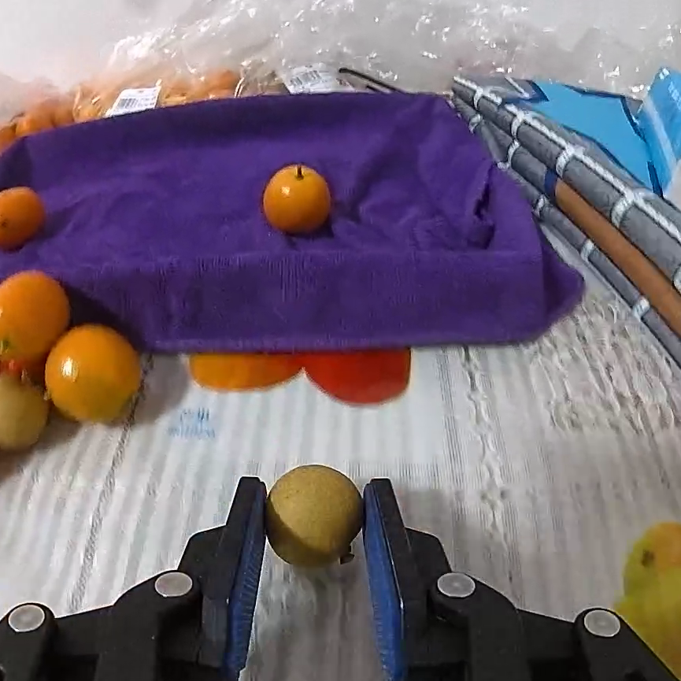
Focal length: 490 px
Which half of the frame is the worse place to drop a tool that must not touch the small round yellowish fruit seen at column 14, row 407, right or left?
left
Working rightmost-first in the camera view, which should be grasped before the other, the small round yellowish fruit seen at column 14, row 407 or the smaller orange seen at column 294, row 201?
the smaller orange
